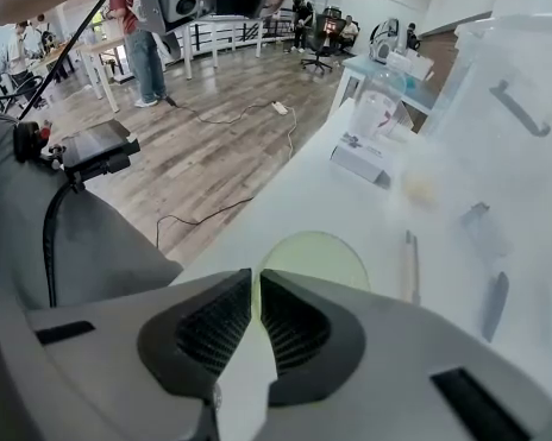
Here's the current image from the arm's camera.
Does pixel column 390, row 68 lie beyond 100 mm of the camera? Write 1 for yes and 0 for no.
1
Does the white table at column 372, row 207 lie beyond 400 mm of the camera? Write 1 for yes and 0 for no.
0
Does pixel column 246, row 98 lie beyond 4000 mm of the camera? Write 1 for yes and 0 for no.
0
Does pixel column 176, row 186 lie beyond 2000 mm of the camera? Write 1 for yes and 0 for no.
0
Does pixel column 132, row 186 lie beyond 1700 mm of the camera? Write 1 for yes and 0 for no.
0
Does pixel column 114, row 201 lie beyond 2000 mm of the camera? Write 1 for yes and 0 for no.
0
